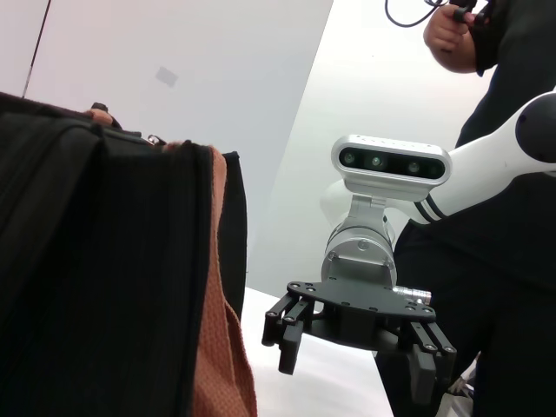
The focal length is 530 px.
Query: Next, the distance between the spot at (x=26, y=84) and the spot at (x=412, y=88). Use centimetres. Leave out the unit.
Result: 134.0
Query: Looking at this photo, is the spot at (x=169, y=47) or the spot at (x=410, y=265) farther from where the picture was taken?
Result: spot at (x=410, y=265)
Query: Is the spot at (x=286, y=29) in front of the spot at (x=337, y=52), as seen from the camera? (yes/no)
Result: Yes.
Query: depth from camera for the spot at (x=395, y=333)
Use centimetres. Leave out the unit.
Result: 37.4
Query: how far away is the spot at (x=26, y=84) from the camera in this shot
Use centimetres. Leave out the unit.
Result: 82.5
